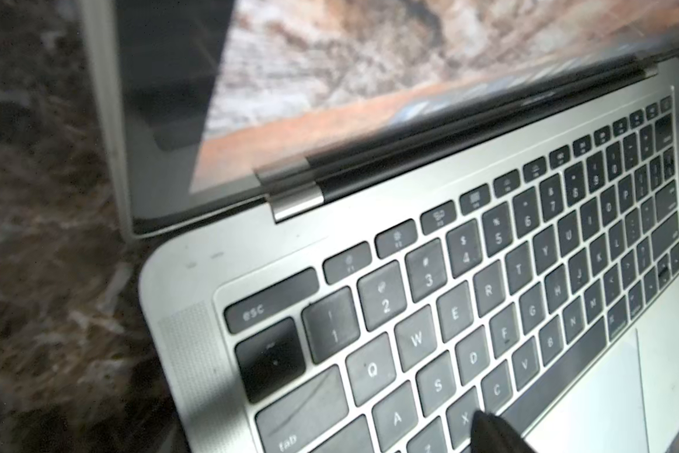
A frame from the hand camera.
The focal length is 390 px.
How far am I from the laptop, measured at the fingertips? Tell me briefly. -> Something like 6.5 cm.
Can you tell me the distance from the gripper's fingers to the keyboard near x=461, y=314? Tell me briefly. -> I'd put it at 6.6 cm.
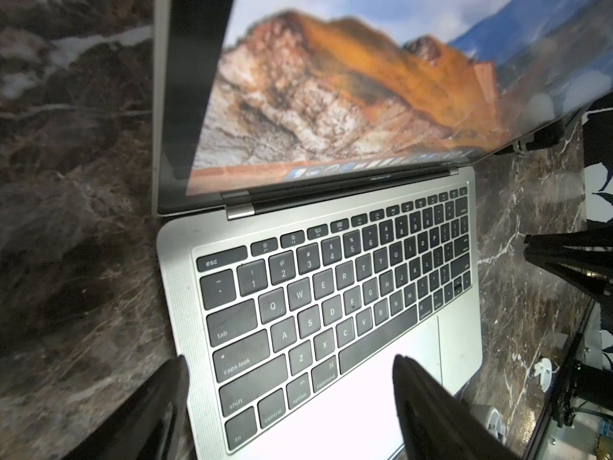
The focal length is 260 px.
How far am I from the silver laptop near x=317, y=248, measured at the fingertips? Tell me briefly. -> Something like 7.8 cm.
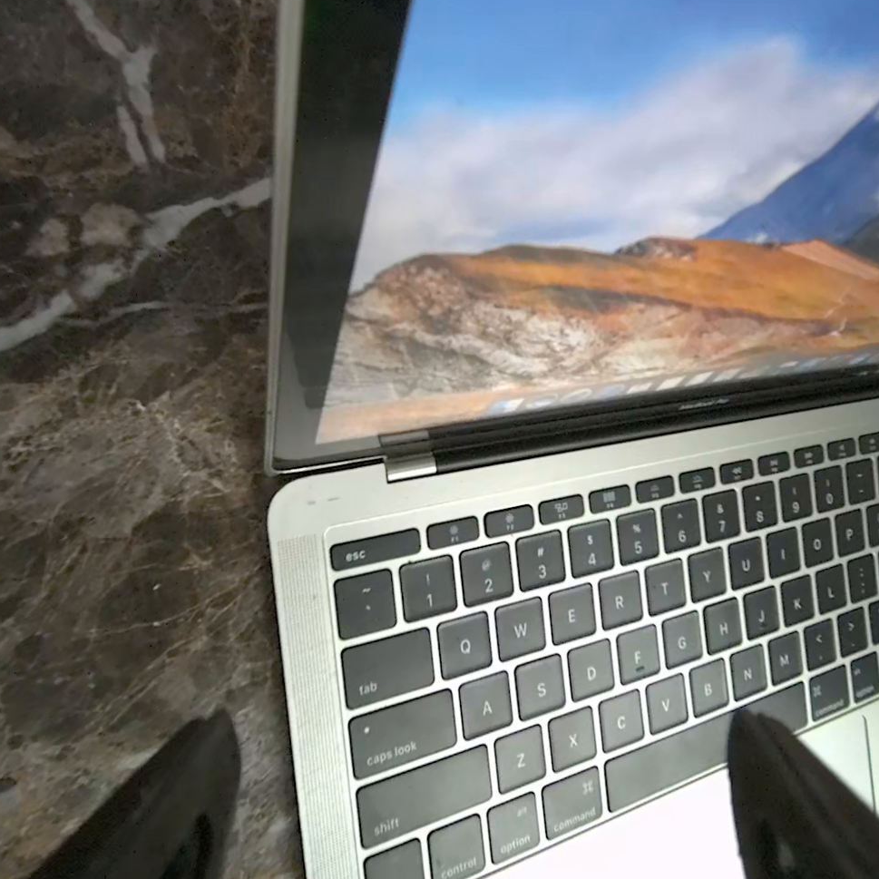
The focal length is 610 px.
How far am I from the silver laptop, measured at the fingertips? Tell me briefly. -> Something like 8.5 cm.
